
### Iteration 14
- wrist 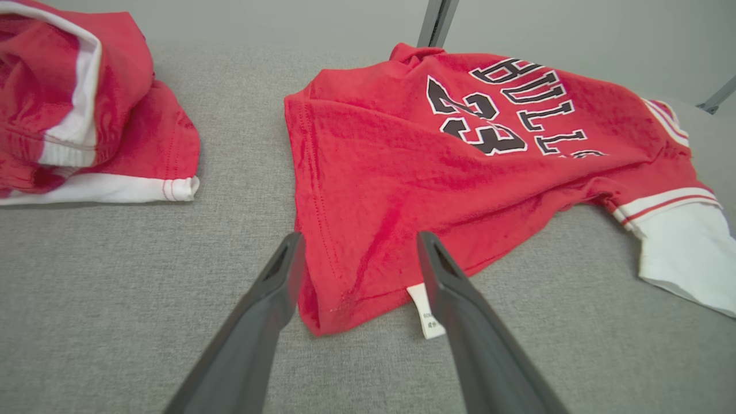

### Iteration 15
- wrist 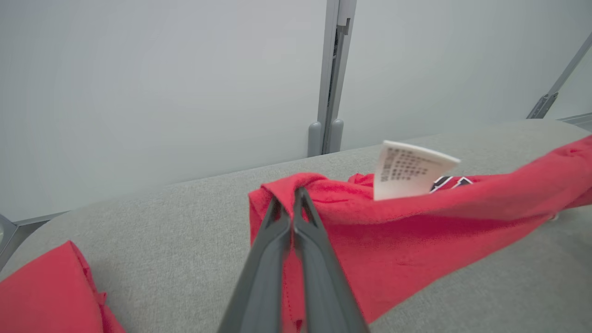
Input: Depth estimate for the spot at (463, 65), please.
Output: 27.3 in
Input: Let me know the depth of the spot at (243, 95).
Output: 22.2 in
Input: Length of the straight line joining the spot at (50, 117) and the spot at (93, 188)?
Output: 9.1 in
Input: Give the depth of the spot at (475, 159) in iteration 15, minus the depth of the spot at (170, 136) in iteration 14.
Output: 6.8 in
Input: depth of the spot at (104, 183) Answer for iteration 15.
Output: 24.3 in
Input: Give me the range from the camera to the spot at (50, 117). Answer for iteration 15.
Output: 18.2 in
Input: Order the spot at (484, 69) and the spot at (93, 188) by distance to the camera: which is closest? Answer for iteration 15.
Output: the spot at (93, 188)
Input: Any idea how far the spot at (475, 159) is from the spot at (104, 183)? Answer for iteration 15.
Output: 33.8 in
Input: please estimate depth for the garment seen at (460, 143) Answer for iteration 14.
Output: 8.5 in
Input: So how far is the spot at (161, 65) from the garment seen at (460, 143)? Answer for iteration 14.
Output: 11.7 in
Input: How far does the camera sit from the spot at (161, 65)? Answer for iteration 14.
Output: 10.8 in
